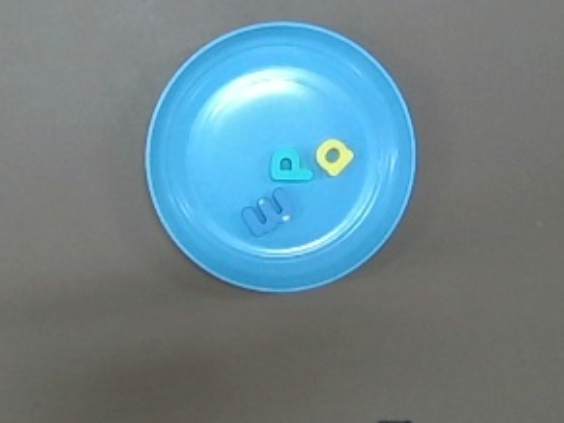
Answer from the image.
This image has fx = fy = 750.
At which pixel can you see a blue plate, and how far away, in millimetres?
209,205, 560 millimeters
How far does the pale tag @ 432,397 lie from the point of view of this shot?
Not in view
